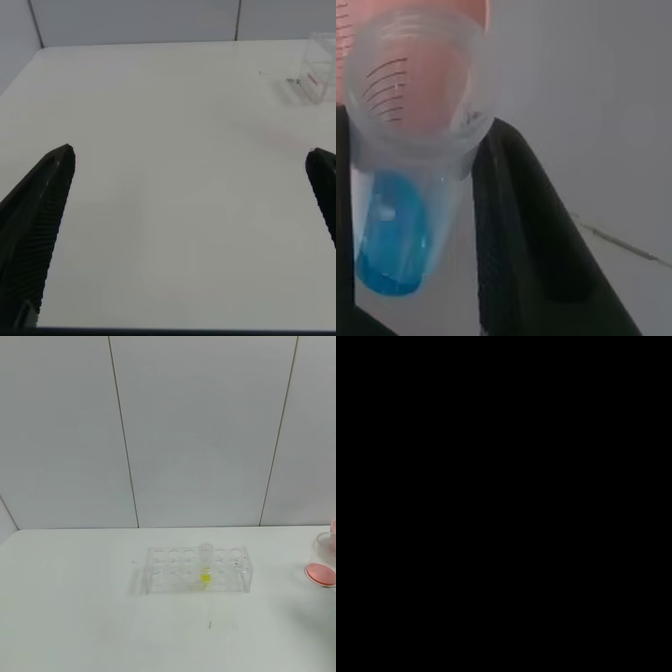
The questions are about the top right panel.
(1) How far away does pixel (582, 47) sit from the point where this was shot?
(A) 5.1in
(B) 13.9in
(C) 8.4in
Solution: B
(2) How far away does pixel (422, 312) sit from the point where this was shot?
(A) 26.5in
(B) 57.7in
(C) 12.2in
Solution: A
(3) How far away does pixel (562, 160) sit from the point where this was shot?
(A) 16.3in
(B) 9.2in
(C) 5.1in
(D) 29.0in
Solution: A
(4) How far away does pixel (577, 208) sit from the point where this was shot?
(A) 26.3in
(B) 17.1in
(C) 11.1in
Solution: B
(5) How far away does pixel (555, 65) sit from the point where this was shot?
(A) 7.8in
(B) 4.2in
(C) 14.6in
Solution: C
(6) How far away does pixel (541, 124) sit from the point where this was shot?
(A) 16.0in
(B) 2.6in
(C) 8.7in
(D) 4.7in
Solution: A
